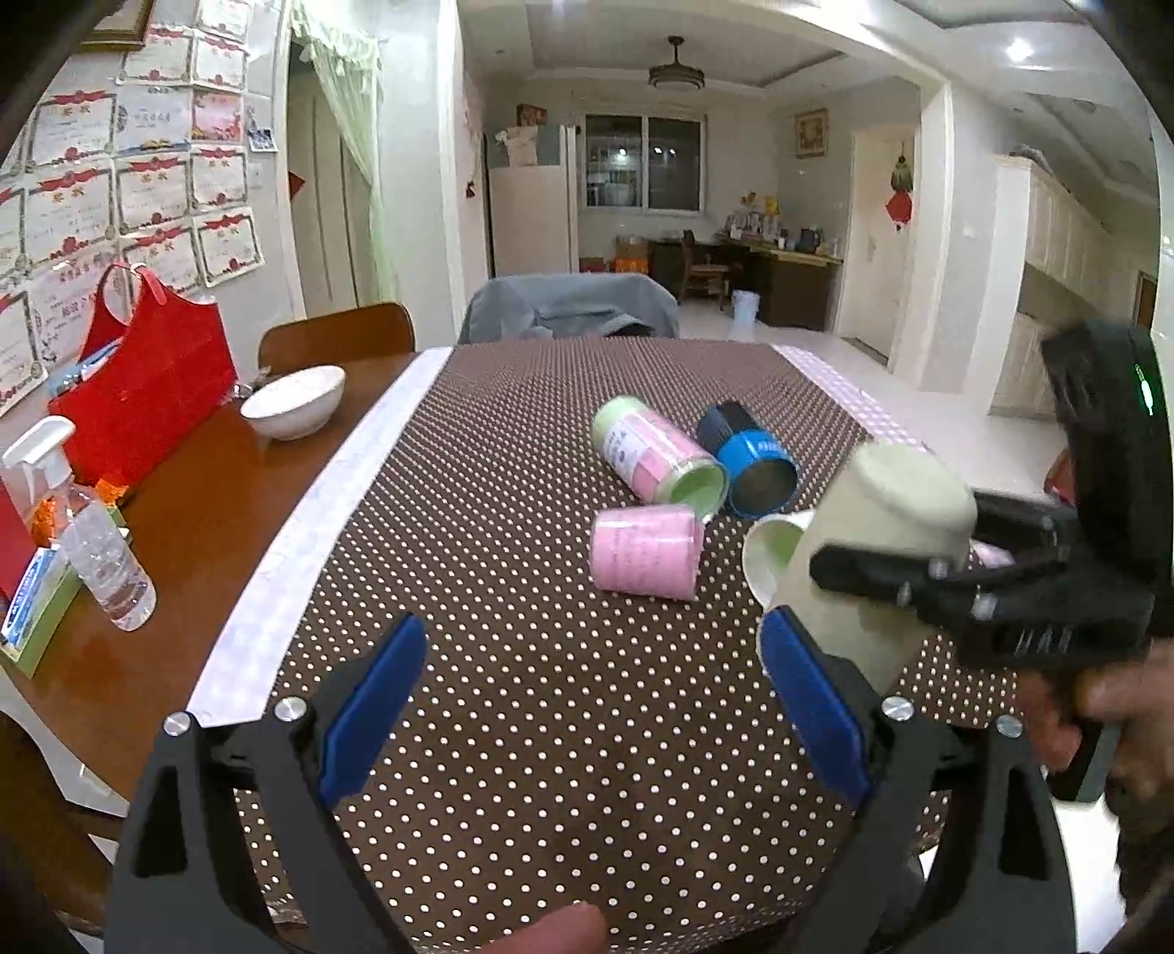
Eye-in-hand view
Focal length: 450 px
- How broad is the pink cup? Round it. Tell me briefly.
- Roughly 7 centimetres.
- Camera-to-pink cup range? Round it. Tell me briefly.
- 28 centimetres or so.
